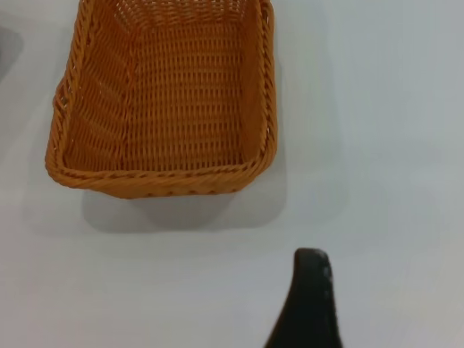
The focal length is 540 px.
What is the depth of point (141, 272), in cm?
49.4
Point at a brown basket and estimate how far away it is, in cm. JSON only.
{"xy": [164, 99], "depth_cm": 58.6}
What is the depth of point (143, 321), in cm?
47.2
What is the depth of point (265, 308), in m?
0.469
